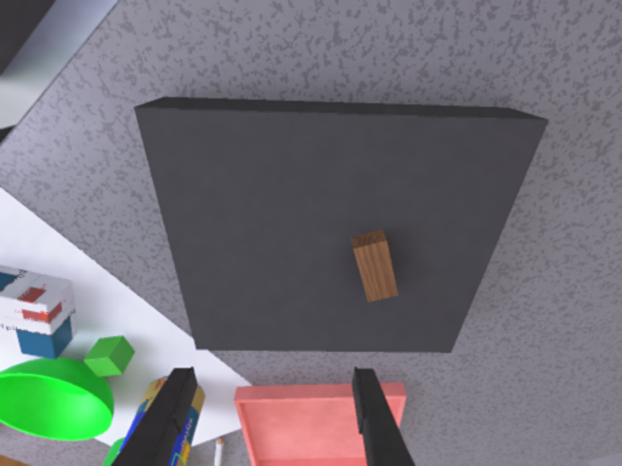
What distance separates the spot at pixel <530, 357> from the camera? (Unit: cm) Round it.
Around 34 cm.

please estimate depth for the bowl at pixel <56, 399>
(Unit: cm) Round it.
Roughly 35 cm.

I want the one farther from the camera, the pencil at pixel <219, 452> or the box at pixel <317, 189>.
The pencil, by depth.

